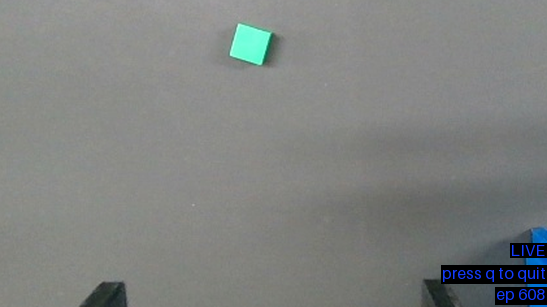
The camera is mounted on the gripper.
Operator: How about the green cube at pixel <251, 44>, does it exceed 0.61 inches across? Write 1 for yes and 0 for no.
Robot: 1
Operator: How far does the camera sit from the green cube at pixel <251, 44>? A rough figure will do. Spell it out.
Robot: twenty-one inches
